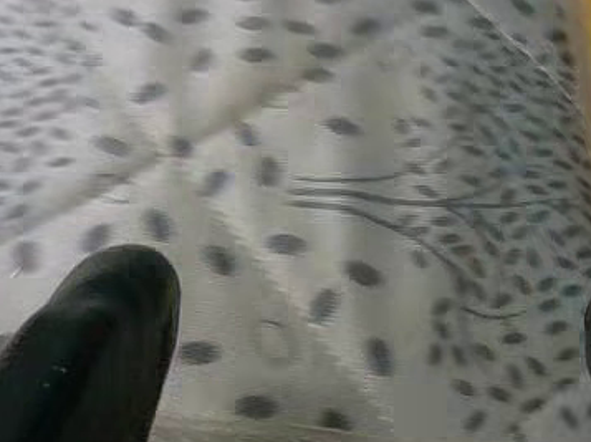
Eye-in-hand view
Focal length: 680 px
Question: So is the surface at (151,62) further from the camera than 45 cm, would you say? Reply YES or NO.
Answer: NO.

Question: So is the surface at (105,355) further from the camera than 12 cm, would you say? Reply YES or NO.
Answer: NO.

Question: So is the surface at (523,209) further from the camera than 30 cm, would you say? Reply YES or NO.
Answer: NO.

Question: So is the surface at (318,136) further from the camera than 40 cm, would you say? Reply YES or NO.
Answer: NO.

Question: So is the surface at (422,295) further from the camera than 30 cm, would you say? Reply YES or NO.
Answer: NO.

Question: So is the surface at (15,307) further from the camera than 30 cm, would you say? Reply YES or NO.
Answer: NO.

